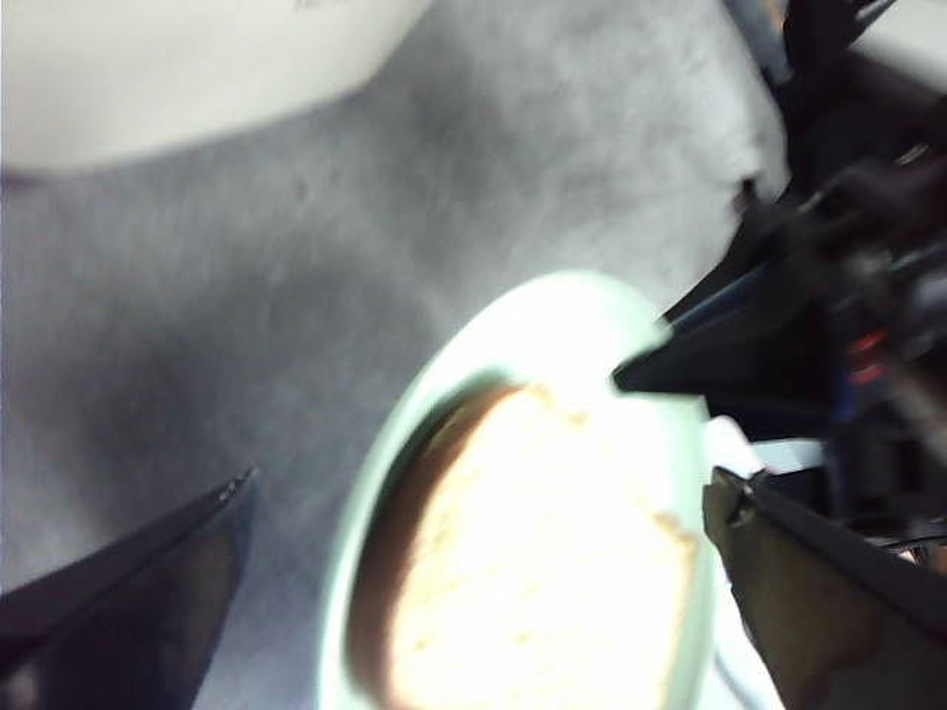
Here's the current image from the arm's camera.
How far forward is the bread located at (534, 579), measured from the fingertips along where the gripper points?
19 mm
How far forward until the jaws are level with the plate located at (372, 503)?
8 mm
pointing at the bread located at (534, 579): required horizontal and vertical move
right by 12 mm and down by 36 mm
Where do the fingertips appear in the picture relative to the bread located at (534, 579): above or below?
above
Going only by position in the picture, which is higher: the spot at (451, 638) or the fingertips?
the fingertips
